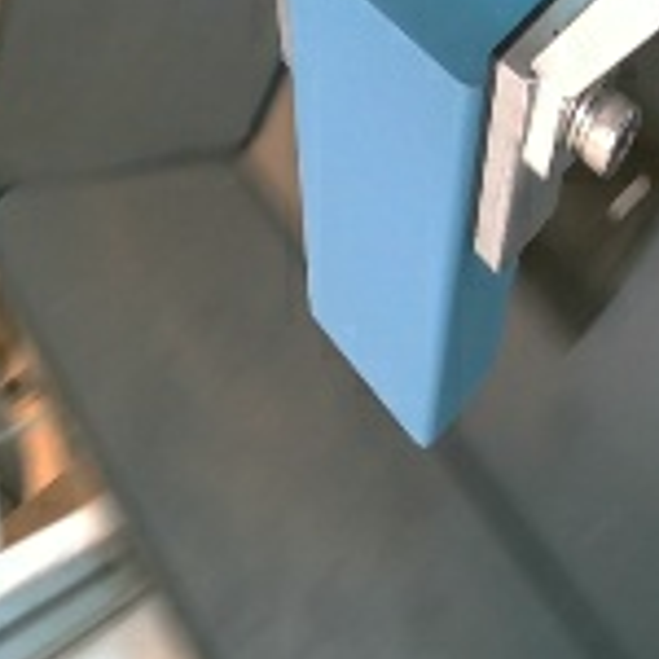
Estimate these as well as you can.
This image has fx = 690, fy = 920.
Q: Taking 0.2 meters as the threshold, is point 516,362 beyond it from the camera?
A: yes
